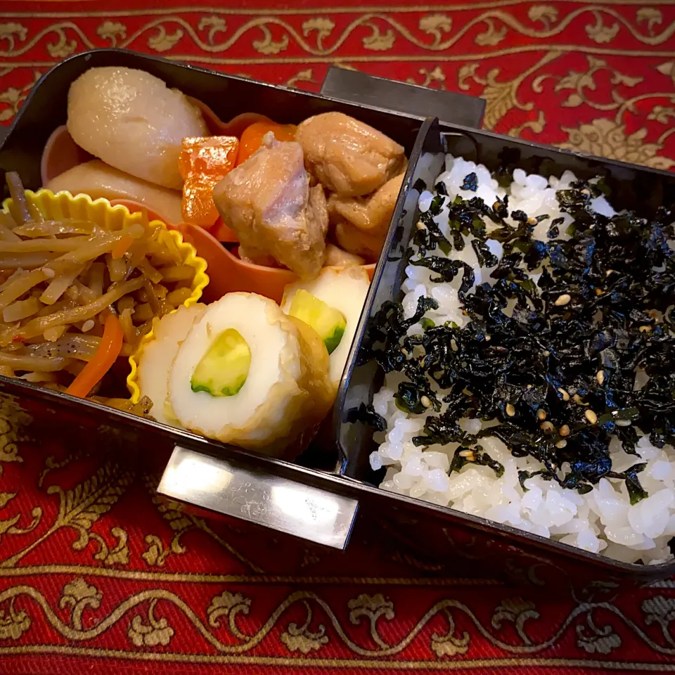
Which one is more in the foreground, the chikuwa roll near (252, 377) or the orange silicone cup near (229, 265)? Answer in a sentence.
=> The chikuwa roll is closer to the camera.
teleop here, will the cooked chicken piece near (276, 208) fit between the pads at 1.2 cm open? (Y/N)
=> N
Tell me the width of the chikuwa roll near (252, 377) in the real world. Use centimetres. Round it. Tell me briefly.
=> Around 3 cm, I'd say.
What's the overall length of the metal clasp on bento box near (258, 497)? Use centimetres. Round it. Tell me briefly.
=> Roughly 4 cm.
